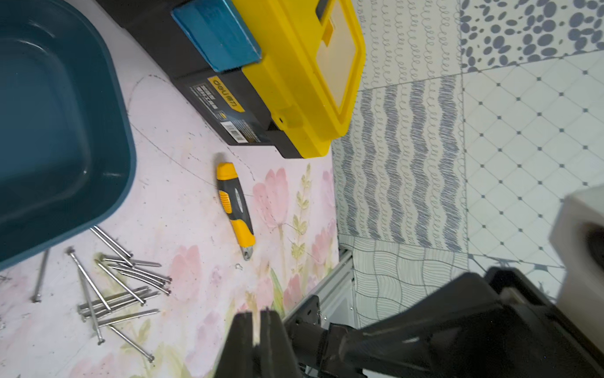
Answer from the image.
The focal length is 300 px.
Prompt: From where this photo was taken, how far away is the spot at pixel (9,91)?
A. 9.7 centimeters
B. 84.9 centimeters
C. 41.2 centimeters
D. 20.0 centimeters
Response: D

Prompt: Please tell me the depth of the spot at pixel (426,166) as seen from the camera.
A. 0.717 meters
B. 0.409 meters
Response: A

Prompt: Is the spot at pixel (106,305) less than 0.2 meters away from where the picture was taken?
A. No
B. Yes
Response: A

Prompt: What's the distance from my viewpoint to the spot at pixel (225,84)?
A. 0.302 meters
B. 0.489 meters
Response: A

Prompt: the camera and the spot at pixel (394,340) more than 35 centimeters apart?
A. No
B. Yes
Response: A

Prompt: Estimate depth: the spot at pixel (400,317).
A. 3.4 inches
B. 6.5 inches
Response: B

